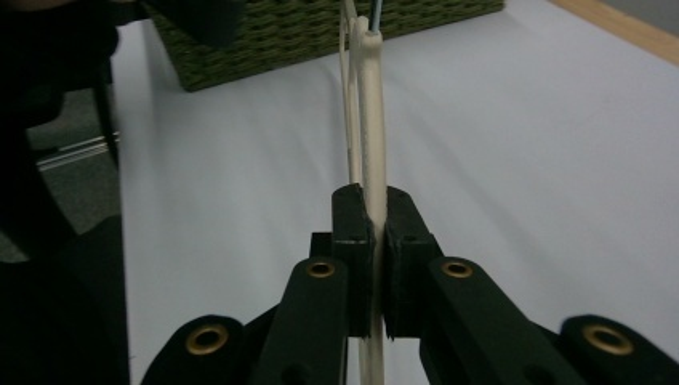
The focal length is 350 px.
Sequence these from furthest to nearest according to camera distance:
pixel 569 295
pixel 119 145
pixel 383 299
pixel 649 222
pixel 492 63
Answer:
pixel 492 63 → pixel 119 145 → pixel 649 222 → pixel 569 295 → pixel 383 299

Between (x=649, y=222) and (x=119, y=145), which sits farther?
(x=119, y=145)

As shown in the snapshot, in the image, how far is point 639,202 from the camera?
9.25 inches

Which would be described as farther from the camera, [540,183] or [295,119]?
[295,119]

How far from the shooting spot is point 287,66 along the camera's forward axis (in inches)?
13.90

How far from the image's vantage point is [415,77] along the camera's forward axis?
0.33 metres

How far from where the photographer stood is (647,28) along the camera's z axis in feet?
1.34

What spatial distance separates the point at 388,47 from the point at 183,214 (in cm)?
26.4

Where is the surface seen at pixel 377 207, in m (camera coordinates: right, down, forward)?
(0.010, 0.004, 0.088)

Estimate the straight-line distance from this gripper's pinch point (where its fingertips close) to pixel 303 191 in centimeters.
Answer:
14.5

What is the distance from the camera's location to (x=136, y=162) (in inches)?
10.96

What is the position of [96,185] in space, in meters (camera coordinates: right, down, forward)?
(-0.825, -0.023, 1.179)

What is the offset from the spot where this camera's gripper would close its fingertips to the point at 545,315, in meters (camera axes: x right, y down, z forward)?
(0.105, 0.061, 0.078)

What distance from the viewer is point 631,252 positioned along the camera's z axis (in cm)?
21.3

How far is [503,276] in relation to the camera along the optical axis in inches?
8.13

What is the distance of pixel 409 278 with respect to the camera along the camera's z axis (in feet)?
0.25

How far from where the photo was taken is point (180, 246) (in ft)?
0.75

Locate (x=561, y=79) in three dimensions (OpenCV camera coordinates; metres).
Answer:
(0.208, -0.105, 0.323)

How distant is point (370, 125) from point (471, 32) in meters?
0.36

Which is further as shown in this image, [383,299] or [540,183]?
[540,183]

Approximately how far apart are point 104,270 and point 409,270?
366 mm

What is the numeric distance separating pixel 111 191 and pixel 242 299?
3.898 feet

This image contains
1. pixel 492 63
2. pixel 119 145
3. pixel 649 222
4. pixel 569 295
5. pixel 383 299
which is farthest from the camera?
pixel 492 63

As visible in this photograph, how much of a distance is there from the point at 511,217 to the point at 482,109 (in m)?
0.11

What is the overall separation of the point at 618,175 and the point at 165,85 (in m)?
0.40

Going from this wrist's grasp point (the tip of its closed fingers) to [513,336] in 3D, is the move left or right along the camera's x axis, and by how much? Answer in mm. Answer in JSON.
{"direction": "right", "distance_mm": 18}

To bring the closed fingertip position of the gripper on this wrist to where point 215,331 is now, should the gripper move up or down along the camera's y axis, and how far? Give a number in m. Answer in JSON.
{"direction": "down", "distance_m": 0.017}
